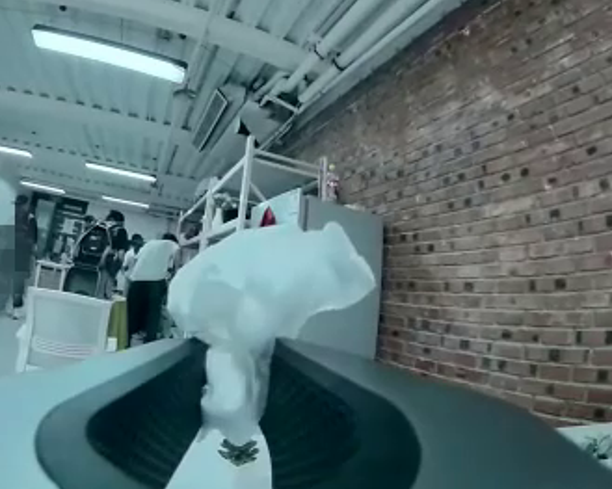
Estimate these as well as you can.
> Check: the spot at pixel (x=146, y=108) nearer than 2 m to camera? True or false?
False
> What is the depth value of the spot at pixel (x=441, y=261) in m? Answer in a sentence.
Relative to the camera, the spot at pixel (x=441, y=261) sits at a depth of 1.22 m.
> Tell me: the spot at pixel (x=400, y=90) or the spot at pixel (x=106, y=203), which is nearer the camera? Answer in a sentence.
In this photo, of the spot at pixel (x=400, y=90) and the spot at pixel (x=106, y=203), the one closer to the camera is the spot at pixel (x=400, y=90).
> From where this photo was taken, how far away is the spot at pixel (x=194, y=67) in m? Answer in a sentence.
From the viewpoint of this photo, the spot at pixel (x=194, y=67) is 1.85 m away.
